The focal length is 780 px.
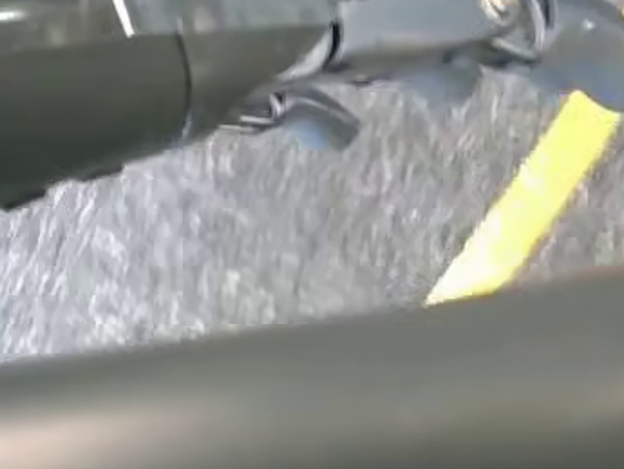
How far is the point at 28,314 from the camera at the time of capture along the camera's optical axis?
2.312 ft

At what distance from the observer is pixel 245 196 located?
65.9cm

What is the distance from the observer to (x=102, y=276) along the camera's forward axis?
688 mm

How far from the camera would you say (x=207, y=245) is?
66.3cm

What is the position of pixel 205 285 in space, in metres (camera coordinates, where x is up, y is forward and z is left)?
(-0.043, 0.659, 0.086)

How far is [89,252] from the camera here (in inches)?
27.34

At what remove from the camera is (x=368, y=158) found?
0.631 meters

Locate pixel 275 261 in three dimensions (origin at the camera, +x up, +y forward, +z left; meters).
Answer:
(-0.023, 0.644, 0.027)

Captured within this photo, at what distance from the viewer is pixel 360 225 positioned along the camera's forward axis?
24.65 inches

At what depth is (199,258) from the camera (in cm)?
66.4

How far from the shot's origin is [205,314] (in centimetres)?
65.4

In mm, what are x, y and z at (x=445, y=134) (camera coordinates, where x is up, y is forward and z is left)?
(78, 614, -107)
